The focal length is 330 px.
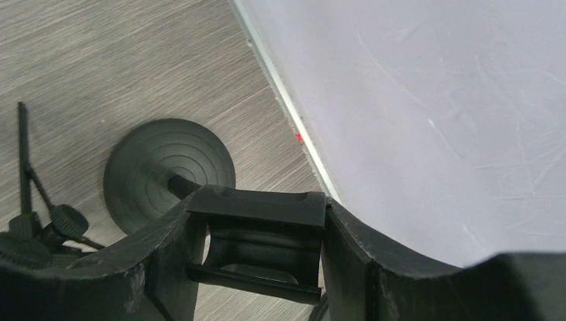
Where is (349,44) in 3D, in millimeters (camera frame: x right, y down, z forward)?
(54, -95, 274)

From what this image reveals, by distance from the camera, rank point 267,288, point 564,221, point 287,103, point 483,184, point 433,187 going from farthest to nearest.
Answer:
point 287,103 > point 433,187 > point 483,184 > point 564,221 > point 267,288

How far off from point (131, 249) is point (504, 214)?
10.48 inches

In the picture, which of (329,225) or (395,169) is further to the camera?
(395,169)

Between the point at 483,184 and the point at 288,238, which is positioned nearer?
the point at 288,238

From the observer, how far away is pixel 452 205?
28.9 centimetres

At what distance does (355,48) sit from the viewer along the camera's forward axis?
0.893 feet

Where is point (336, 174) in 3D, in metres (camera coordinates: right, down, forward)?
(0.059, 0.016, 0.373)

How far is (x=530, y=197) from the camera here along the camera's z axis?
0.229 m

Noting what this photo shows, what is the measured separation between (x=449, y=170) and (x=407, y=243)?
0.131 meters

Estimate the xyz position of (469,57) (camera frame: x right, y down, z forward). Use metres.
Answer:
(0.114, -0.063, 0.208)

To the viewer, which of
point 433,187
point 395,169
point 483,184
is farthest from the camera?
point 395,169

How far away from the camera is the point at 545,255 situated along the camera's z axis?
0.035 meters

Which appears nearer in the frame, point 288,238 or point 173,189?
point 288,238

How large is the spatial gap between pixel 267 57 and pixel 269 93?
0.118 feet

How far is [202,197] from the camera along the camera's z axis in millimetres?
126

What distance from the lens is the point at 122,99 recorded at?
0.886 ft

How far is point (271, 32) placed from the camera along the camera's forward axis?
1.068ft

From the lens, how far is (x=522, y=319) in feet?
0.118

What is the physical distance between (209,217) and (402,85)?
198 mm

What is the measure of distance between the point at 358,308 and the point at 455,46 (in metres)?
0.188

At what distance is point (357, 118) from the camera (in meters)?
0.316

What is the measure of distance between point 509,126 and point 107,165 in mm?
287
